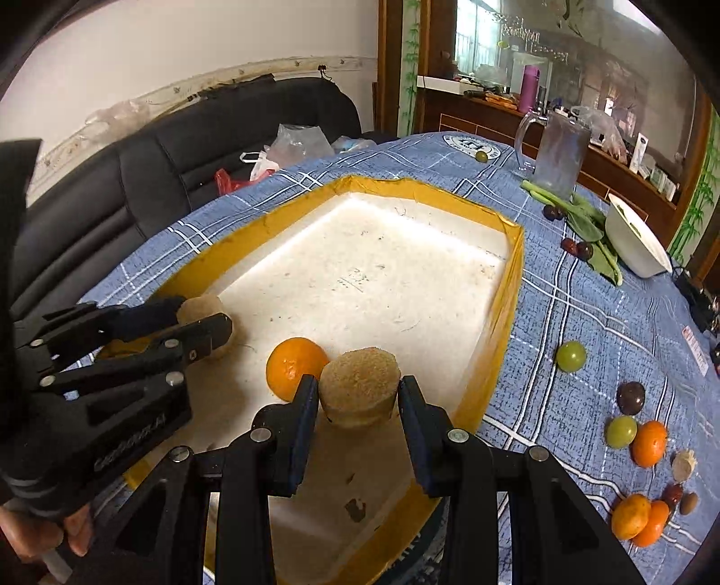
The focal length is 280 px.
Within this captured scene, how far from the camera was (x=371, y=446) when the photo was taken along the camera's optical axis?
13.1cm

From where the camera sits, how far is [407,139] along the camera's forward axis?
45.2 cm

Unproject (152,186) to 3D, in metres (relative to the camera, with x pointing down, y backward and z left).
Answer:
(-0.389, -0.631, 0.641)

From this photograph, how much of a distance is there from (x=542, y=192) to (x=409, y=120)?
1242 mm

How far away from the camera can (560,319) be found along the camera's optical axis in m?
0.189

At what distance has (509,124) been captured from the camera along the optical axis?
75.9 cm

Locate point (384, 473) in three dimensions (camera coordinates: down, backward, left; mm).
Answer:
(82, -121, -15)

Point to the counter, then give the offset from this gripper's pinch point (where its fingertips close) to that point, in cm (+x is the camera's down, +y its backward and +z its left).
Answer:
[585, 292], offset (-5.4, -7.8, -23.2)

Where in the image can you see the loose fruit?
[648, 443]

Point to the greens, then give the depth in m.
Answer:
(585, 225), 0.275 m

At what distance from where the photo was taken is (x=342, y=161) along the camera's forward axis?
34.8cm

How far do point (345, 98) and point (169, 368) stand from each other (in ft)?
4.481

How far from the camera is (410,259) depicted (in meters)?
0.228

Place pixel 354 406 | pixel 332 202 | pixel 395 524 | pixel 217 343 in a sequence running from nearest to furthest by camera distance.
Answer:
pixel 395 524 → pixel 354 406 → pixel 217 343 → pixel 332 202

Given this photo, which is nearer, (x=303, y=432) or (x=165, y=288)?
(x=303, y=432)

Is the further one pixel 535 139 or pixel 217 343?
pixel 535 139

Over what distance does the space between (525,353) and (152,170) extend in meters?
1.003

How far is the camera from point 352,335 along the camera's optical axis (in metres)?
0.179

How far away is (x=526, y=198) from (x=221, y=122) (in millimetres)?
968

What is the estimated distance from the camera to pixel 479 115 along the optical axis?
32.56 inches
